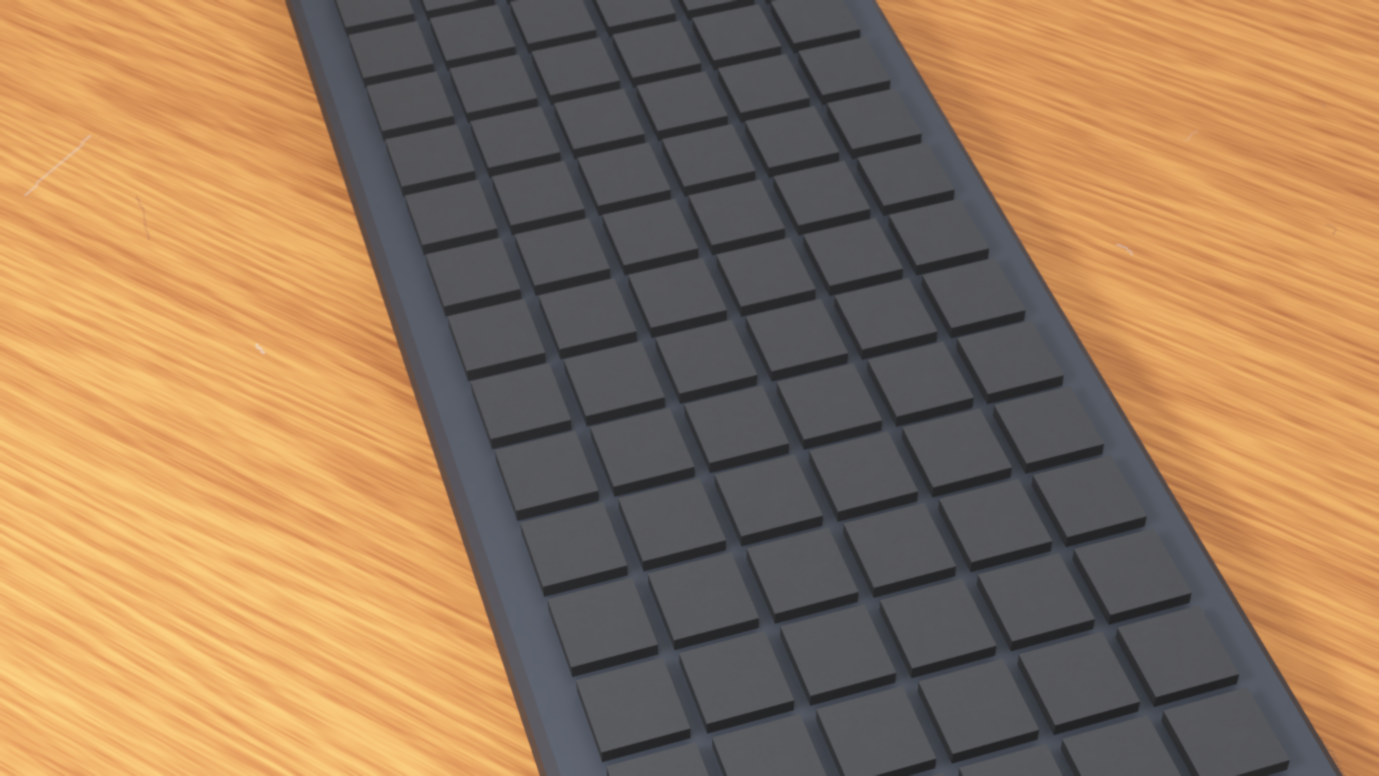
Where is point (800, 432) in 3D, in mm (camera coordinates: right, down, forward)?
(21, 9, 462)

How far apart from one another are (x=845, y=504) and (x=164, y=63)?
8.54 inches

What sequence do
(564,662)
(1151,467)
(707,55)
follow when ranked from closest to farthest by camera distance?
(564,662) → (1151,467) → (707,55)

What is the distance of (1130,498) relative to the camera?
450mm

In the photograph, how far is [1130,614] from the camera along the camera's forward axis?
1.420 ft

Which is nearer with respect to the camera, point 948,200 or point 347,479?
point 347,479

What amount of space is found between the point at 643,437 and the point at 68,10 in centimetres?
21.1

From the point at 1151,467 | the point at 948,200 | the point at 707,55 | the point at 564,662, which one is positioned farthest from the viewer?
the point at 707,55

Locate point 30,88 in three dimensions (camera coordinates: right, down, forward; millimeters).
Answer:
(-154, -70, 562)

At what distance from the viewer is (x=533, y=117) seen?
52.6cm

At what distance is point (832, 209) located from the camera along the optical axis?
0.505 m

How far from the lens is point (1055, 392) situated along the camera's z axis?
46.8cm

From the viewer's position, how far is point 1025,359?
1.557 feet

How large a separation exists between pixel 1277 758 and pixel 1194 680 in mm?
20

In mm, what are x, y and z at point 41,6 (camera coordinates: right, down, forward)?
(-157, -93, 583)

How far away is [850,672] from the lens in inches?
16.66

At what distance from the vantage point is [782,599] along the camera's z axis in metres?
0.434

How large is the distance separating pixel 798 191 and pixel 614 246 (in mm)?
42

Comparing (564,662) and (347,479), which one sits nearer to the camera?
(564,662)

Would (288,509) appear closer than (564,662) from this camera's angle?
No

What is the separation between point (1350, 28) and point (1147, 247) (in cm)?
9.5

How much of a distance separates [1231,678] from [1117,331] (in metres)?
0.103

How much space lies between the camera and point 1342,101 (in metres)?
0.553
